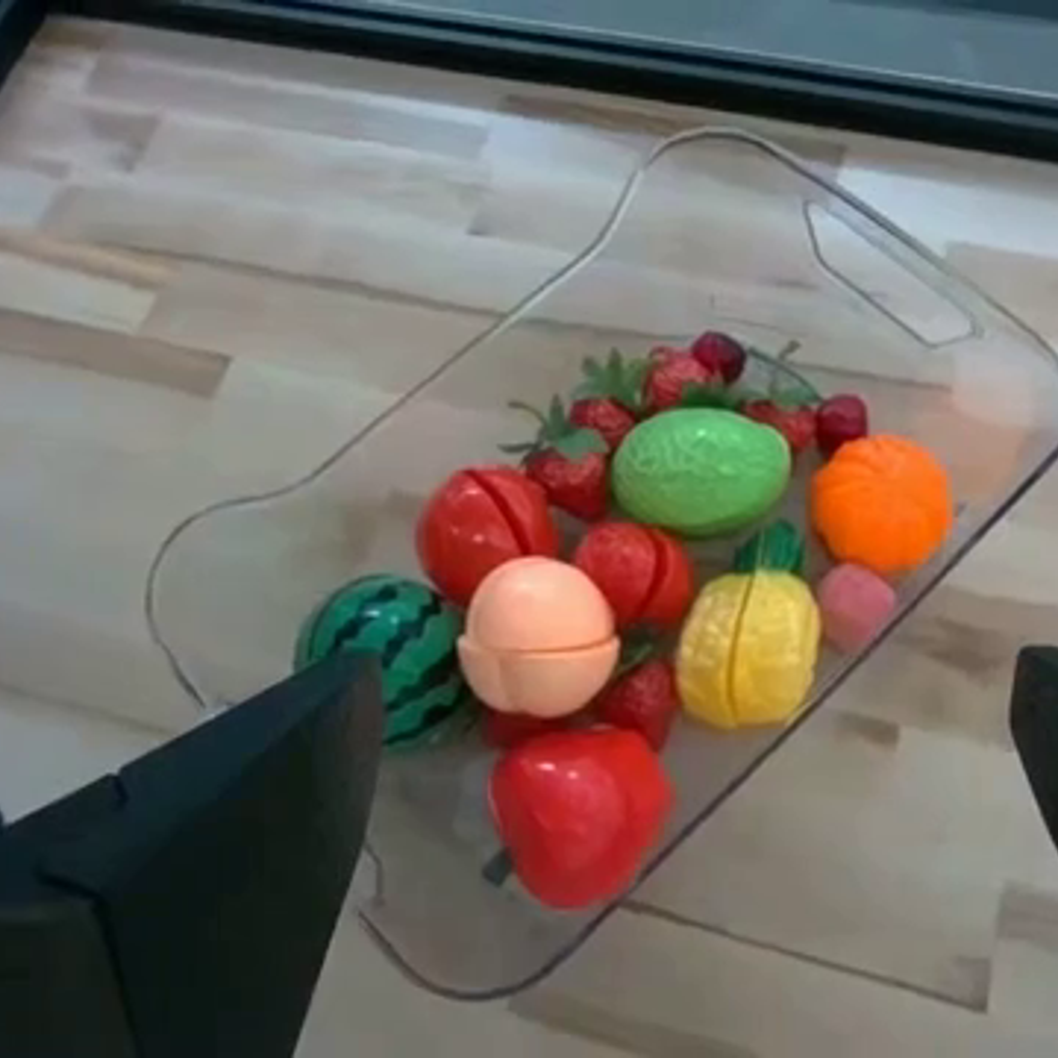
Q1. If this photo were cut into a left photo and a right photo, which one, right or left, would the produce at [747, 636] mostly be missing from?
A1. left

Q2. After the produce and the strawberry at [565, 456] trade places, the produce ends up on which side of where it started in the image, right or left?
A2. left

